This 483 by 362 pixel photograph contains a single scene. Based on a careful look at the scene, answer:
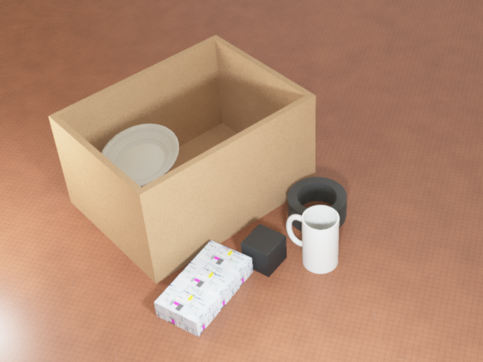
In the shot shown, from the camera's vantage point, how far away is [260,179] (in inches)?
62.36

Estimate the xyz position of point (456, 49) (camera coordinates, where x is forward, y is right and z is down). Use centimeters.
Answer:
(204.8, 52.5, -32.1)

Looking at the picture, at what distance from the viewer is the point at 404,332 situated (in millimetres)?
1417

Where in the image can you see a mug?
[315, 240]

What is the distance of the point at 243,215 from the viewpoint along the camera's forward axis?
160.5cm

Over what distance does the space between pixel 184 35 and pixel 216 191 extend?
772mm

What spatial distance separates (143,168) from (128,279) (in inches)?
8.55

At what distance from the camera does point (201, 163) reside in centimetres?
145.1

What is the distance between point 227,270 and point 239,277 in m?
0.026

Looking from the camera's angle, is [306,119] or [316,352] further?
[306,119]

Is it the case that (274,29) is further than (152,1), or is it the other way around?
(152,1)

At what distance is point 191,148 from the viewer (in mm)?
1815

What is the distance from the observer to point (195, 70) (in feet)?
5.715

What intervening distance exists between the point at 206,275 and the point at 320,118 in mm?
549

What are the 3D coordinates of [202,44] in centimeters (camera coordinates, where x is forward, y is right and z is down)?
(172.4, -8.0, -28.1)

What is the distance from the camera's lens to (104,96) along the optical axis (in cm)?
161.5

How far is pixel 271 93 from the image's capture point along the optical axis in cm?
166.0
